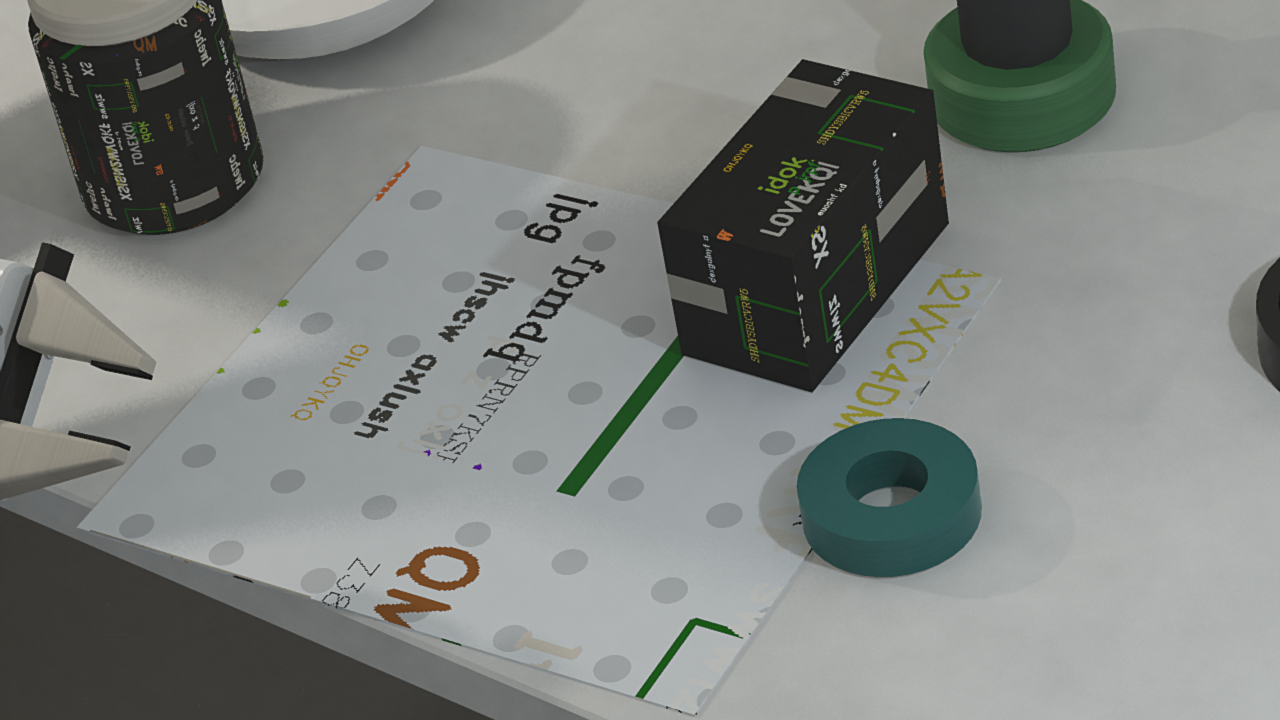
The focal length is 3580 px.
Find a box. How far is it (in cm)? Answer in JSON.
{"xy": [805, 224], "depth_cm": 142.2}
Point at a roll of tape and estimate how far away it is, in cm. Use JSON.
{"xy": [896, 527], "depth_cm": 135.9}
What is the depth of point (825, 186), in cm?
143.9
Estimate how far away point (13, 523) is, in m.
2.769
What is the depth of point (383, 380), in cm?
150.2
